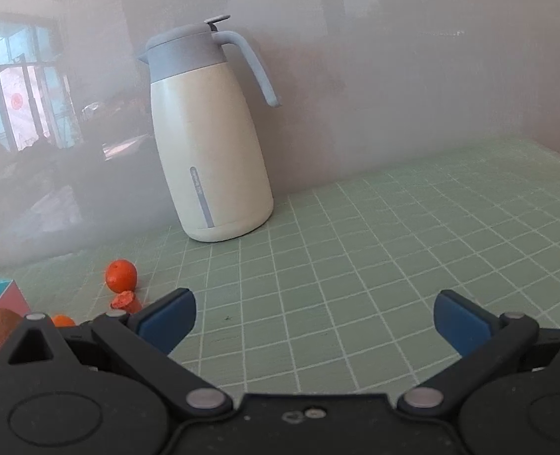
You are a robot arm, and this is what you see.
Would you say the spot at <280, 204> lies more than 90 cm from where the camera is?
Nope
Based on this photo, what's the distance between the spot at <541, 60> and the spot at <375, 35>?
34.3 cm
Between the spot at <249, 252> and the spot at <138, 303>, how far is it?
13.9 cm
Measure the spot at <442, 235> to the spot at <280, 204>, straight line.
24.2 cm
